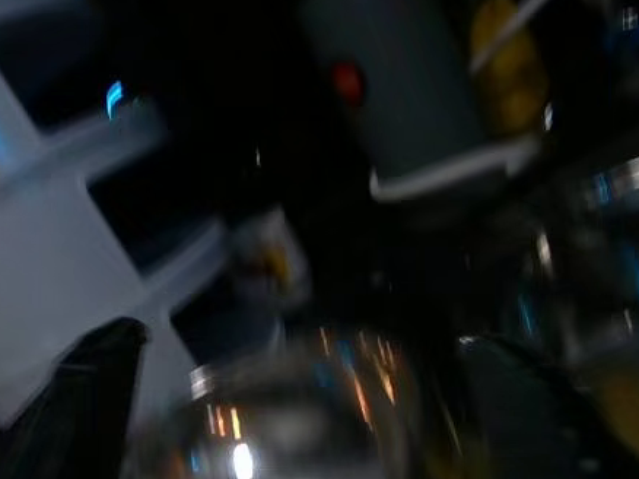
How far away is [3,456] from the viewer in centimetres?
6.6

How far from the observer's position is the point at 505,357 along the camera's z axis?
101 millimetres

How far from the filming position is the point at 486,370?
10.4 cm

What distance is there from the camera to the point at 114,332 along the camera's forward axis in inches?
3.87

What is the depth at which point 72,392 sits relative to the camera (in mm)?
78

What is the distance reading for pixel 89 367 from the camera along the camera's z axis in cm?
8.5

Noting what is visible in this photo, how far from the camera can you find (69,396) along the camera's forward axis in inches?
3.04

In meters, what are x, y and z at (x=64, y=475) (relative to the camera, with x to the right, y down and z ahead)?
(-0.030, 0.028, 0.067)

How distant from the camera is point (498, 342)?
0.348 feet

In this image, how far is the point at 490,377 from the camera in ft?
0.34
